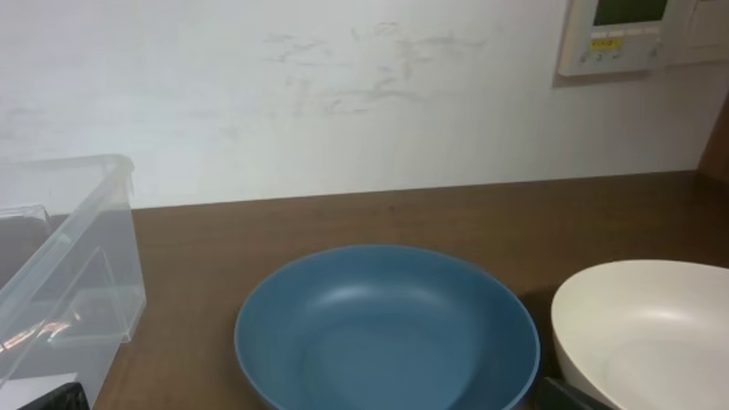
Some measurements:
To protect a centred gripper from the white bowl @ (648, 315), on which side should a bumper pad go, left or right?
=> right
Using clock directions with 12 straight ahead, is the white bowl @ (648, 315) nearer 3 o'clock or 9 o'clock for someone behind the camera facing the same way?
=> 3 o'clock
